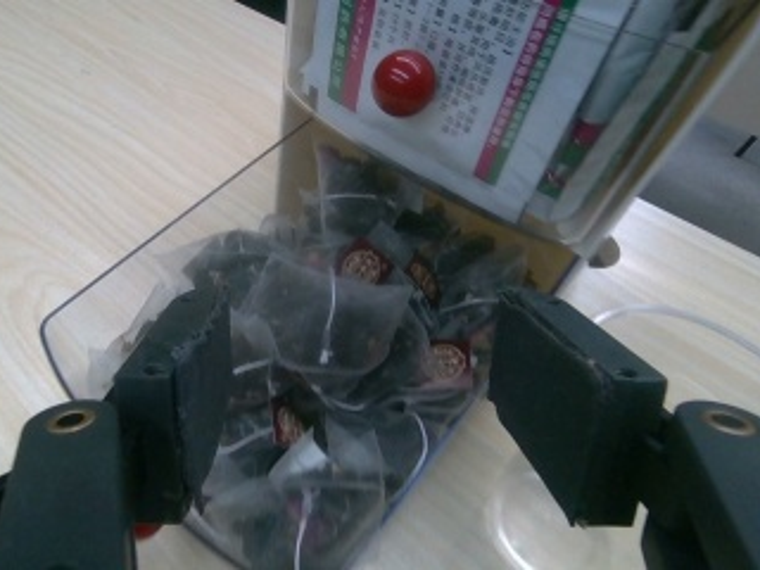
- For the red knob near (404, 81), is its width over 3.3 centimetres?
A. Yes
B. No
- B.
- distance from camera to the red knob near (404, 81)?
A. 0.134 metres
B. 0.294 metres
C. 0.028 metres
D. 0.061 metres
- A.
